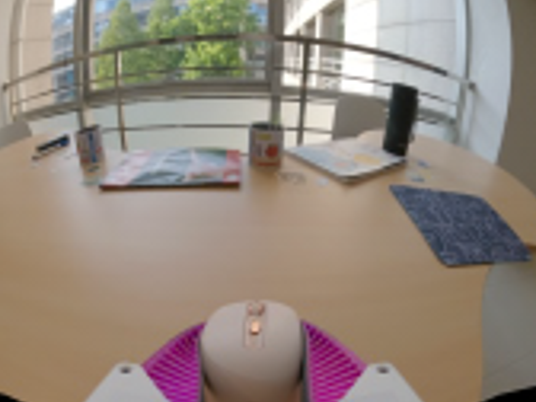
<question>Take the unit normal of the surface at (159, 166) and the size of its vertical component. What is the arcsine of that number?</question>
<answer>89 deg</answer>
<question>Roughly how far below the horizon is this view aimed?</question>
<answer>29 deg</answer>
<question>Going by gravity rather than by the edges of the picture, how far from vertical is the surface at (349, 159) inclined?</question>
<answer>88 deg</answer>
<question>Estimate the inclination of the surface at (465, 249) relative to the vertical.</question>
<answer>90 deg</answer>
